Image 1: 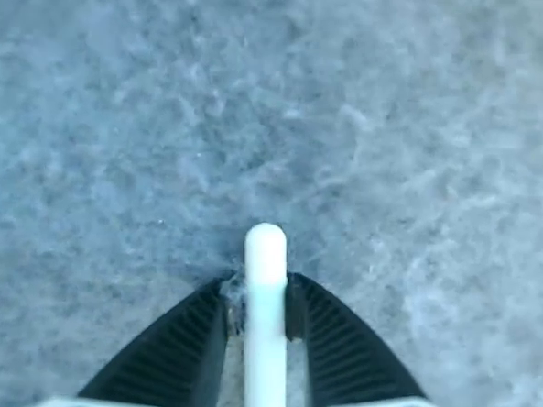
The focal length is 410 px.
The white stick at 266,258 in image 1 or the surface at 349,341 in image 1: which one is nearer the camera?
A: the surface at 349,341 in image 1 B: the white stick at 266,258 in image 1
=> A
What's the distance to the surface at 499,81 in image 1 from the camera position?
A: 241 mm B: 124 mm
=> B
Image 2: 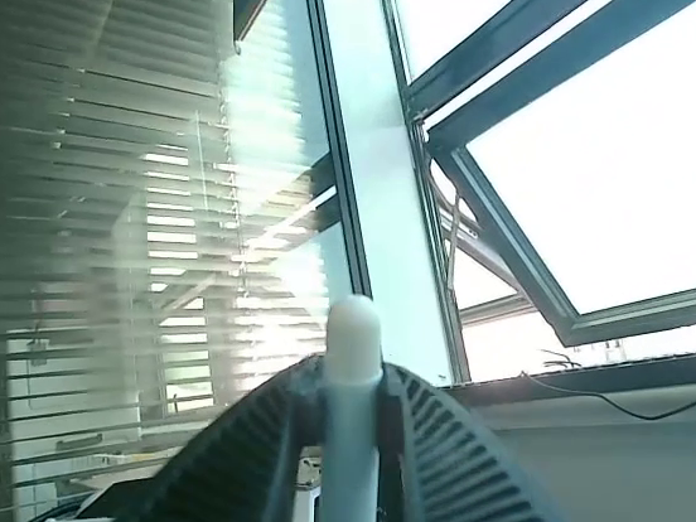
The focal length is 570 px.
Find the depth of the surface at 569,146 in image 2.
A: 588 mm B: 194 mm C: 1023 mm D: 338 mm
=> C
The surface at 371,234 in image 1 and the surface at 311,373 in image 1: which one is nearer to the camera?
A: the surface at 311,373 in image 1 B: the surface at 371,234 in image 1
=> A
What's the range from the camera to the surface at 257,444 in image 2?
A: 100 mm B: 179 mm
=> A
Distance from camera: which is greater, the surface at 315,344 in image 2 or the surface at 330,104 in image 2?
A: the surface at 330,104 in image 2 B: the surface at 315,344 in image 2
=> A
